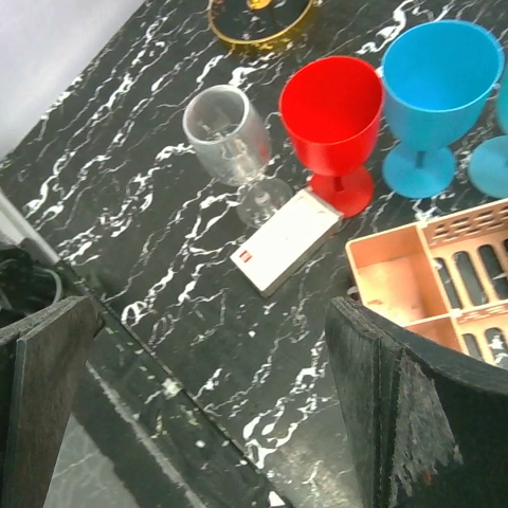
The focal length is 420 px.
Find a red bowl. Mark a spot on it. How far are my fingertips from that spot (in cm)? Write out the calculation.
Where the fingertips would meet: at (205, 304), depth ≈ 14.9 cm
Red bowl: at (331, 100), depth ≈ 37.9 cm
Forward = object depth - fingertip depth = 37.9 - 14.9 = 23.0 cm
Right of the fingertips ≈ 10.3 cm
Down from the fingertips ≈ -16.1 cm
Straight-line distance = √(forward² + right² + down²) = √(23.0² + 10.3² + (-16.1)²) = 29.9 cm
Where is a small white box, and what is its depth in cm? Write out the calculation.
Position in the image: (306, 221)
Edges: (248, 277), (325, 203)
Apparent span = √((325 - 248)² + (277 - 203)²) = 107 px
Physical span ≈ 11.5 cm
Depth = focal length · physical span / apparent span = 420 · 11.5 / 107 = 45.1 cm
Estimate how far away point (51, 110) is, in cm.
68.2
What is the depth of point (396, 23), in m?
0.53
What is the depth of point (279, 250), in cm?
44.7
